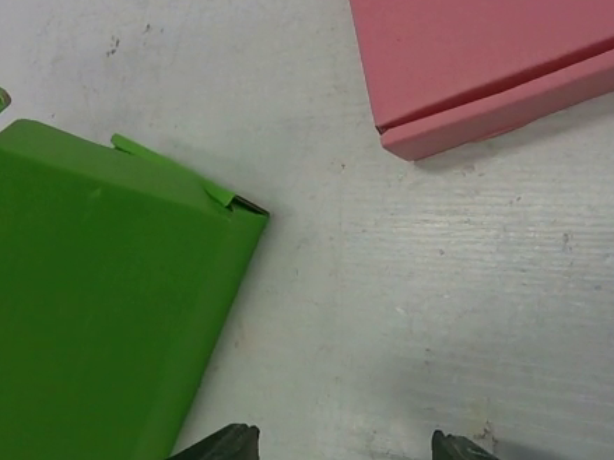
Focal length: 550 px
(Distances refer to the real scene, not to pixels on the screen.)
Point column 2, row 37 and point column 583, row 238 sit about 0.367 m from each other.
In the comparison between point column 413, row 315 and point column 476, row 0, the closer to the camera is point column 476, row 0.
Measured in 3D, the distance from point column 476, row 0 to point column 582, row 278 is 0.087 m.
